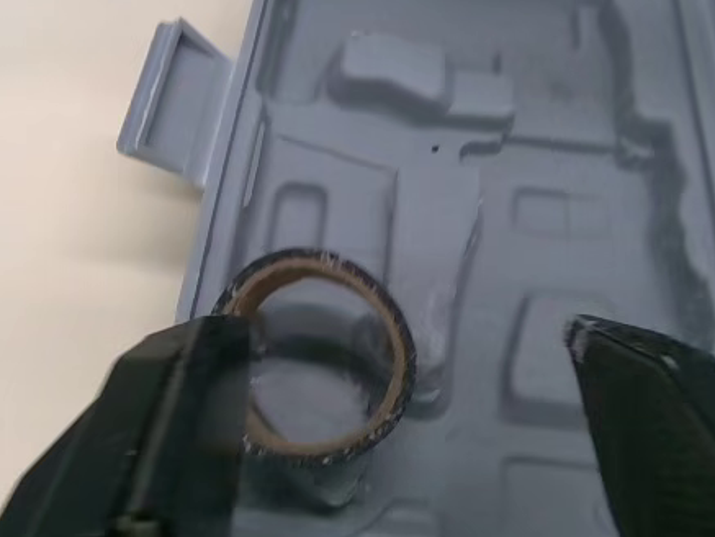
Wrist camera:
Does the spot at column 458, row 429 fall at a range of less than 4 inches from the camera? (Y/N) N
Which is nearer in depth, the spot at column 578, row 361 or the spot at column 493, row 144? spot at column 578, row 361
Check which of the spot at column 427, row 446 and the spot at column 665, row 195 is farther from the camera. spot at column 665, row 195
